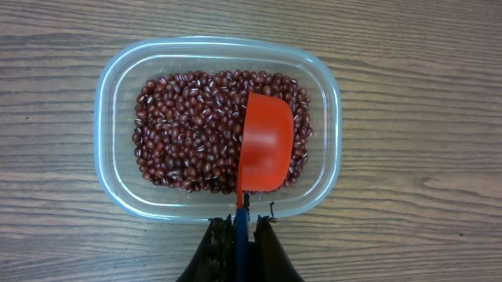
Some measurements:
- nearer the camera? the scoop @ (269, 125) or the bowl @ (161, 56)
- The scoop
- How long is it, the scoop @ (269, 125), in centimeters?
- 5.4 cm
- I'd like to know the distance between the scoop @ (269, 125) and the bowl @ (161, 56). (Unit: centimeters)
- 8.5 cm
